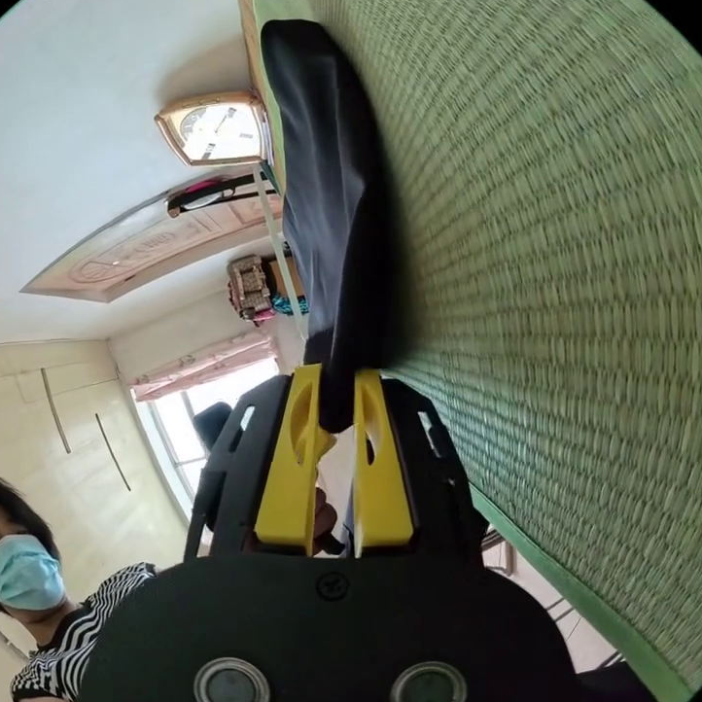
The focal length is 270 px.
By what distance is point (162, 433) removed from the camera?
10.553 ft

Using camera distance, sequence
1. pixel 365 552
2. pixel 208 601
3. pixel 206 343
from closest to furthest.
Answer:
1. pixel 208 601
2. pixel 365 552
3. pixel 206 343

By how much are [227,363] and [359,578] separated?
10.758ft

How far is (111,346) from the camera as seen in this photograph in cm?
268.6

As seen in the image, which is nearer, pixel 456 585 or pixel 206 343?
pixel 456 585

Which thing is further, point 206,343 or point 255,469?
point 206,343

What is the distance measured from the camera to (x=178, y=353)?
2.862 m

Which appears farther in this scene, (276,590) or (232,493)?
(232,493)

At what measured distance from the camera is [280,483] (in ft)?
0.219

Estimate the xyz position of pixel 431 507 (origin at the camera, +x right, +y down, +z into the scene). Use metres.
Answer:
(0.022, 0.040, 0.063)

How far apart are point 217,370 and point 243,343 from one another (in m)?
0.482

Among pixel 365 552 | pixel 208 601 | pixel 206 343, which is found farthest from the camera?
pixel 206 343

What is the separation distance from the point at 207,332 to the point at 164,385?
95.5 centimetres

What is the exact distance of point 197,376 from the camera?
2966mm

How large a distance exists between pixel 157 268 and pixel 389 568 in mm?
2511

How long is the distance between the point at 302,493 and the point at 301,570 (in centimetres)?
2.4

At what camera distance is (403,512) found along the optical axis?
0.062 m

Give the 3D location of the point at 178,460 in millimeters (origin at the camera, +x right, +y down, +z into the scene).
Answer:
(-2592, 1609, 3332)

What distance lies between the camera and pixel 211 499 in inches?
2.37

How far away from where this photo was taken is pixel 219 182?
108.2 cm

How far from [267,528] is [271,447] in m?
0.026

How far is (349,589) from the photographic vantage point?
0.130ft

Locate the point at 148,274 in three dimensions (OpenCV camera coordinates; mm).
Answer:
(-1667, -684, 1831)
